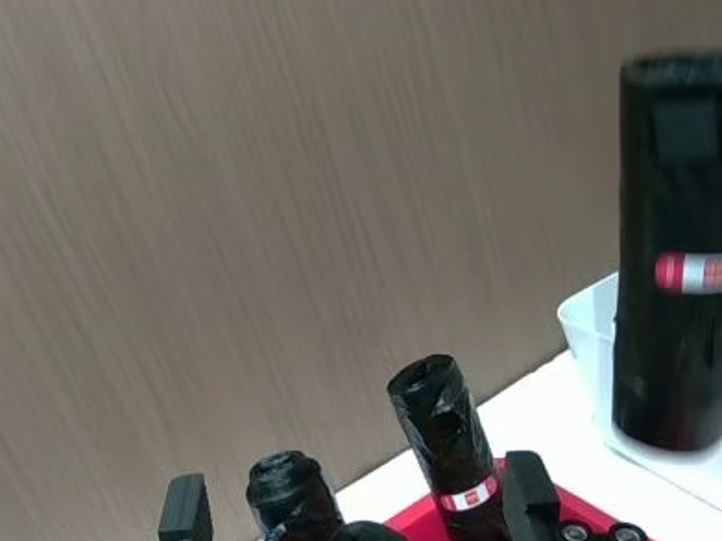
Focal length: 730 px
Query: How far into the scene is pixel (451, 120), counting from the camera? Measure in centimetres.
Result: Approximately 63cm.
Query: Based on this photo, what's the distance between pixel (577, 237) and pixel (143, 181)? Measure in centimetres.
Result: Approximately 42cm.
Query: Which is farther away in this picture, pixel (119, 137) or pixel (412, 353)?
Result: Pixel (412, 353).
Query: In three-dimensional space, how far apart are pixel (412, 353) and pixel (144, 93)? Measure in centimetres.
Result: Approximately 31cm.
Query: Does the camera see pixel (63, 180) from a shorter distance than pixel (577, 237)?
Result: Yes.
Query: Measure how far pixel (451, 120) and pixel (119, 137) are from each other. Measure in centimetres.
Result: Approximately 28cm.
Query: Pixel (144, 93) — depth? Measure in centimetres.
Result: Approximately 50cm.
